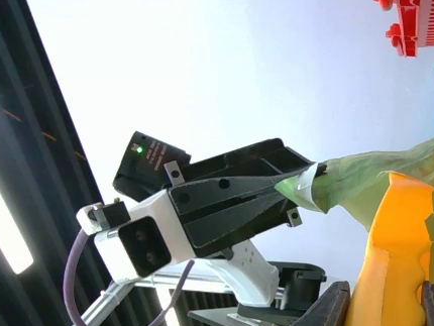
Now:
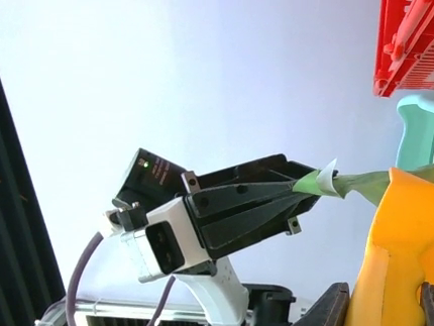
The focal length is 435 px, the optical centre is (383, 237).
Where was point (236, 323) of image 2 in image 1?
[265, 303]
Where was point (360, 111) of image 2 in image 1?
[399, 74]
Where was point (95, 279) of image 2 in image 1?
hidden
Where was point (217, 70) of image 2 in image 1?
[248, 39]
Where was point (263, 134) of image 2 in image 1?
[299, 105]
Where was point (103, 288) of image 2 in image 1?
hidden
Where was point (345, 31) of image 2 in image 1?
out of view
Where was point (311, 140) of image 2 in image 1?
[348, 109]
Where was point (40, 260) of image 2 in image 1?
hidden
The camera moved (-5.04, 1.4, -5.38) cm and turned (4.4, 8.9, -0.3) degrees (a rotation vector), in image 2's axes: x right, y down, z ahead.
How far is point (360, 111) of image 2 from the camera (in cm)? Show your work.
In image 1: (399, 74)
Lens distortion: small
Corrected for the turn = (399, 74) rotated by (-4.4, -8.9, 0.3) degrees = (332, 110)
Parallax in x = 332 - 360 = -28 px
Pixels from centre = 332 - 383 = -51 px
Depth = (focal length × move right - pixels from centre × move ahead) / parallax = (435 × (-5.04) - (-51) × (-5.38)) / (-28) = (-2192.4 - 274.38) / (-28) = -2466.78 / (-28) = 88.1 cm
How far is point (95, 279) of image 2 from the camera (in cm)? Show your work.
In image 1: hidden, so can't triangulate
Depth ≈ 107.4 cm
